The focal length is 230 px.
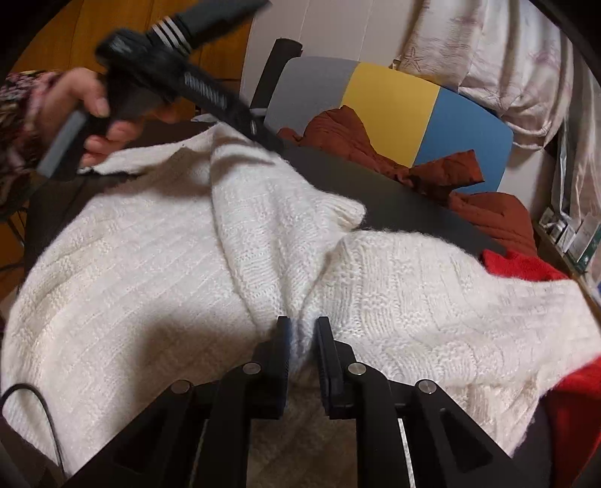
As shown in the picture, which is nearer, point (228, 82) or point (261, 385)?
point (261, 385)

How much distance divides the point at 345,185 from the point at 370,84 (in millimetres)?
769

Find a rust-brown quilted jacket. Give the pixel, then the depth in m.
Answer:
(338, 131), 0.646 m

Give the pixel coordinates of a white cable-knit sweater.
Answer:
(150, 263)

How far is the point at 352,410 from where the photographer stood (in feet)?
0.204

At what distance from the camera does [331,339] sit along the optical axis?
9.6 centimetres

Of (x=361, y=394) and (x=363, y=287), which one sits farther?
(x=363, y=287)

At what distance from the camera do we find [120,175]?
9.25 inches

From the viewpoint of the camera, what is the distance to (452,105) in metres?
0.594

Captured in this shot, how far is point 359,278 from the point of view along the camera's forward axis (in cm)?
13.3

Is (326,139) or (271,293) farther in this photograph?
(326,139)

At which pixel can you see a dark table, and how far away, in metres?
(413, 203), 0.332 metres

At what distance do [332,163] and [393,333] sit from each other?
1.149 feet

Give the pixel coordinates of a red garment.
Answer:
(518, 263)

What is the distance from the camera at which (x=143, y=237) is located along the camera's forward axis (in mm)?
155

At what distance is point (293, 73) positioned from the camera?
845mm

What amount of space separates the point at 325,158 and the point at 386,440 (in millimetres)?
431

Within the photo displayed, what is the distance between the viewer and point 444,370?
101 millimetres

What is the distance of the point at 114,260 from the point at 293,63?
3.960ft

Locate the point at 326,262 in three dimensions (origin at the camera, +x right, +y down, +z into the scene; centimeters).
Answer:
(1.7, 0.2, 14.6)

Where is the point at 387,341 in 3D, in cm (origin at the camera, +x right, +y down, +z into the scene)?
(5.0, 4.6, 11.8)
